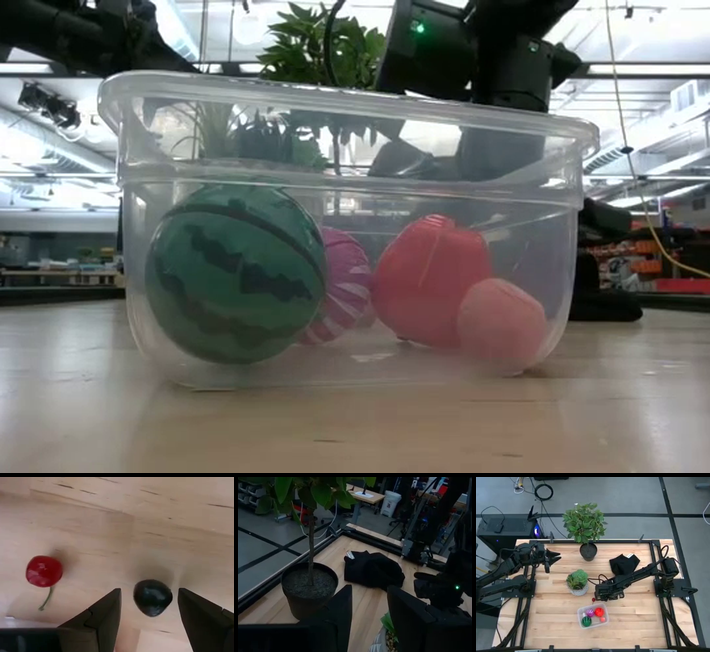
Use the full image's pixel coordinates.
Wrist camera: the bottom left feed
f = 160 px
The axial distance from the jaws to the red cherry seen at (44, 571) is 8 millimetres.
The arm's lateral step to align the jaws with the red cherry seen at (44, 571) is 76 millimetres to the left.
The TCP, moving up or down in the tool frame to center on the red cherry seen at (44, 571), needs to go 14 millimetres up.
